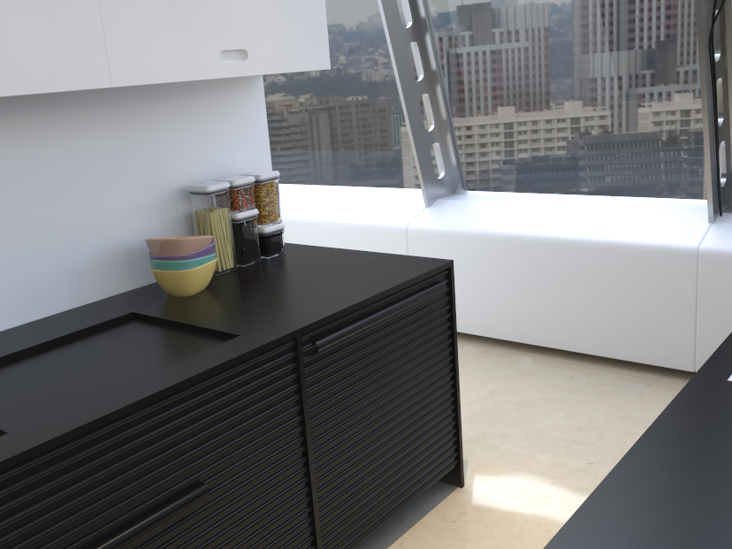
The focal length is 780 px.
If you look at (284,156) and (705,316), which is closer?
(705,316)

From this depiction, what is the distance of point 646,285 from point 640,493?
8.55ft

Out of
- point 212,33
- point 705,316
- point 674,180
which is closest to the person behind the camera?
point 212,33

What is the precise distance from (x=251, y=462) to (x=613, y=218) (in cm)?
251

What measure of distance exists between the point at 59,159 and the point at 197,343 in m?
0.78

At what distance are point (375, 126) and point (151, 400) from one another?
3397mm

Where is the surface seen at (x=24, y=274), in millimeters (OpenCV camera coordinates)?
(-1023, 0, 2309)

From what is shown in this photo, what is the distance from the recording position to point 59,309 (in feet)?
7.92

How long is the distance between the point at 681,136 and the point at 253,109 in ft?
6.91

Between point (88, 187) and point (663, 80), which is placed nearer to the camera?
point (88, 187)

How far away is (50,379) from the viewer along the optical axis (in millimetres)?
1898

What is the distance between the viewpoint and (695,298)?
3.53 metres

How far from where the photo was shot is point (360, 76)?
4.72 meters

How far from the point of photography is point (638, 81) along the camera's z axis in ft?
12.4

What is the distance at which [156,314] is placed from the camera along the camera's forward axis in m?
2.31

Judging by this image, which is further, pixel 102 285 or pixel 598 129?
pixel 598 129

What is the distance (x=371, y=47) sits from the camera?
4.56 meters

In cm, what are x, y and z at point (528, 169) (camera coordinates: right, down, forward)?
(90, -59, 439)

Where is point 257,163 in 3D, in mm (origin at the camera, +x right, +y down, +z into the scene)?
(-422, -430, 3031)

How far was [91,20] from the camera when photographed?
202 cm

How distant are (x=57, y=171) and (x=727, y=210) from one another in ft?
9.65

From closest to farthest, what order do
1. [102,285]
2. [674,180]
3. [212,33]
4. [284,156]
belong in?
[212,33] → [102,285] → [674,180] → [284,156]

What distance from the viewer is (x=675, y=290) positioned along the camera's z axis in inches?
141
